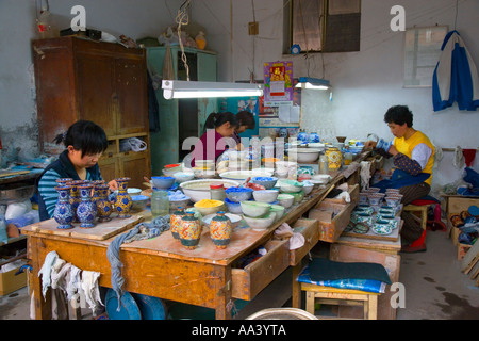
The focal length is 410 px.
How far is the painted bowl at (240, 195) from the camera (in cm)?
255.7
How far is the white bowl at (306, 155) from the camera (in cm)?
422.7
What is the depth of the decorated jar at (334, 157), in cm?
425.8
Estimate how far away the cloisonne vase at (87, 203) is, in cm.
225.4
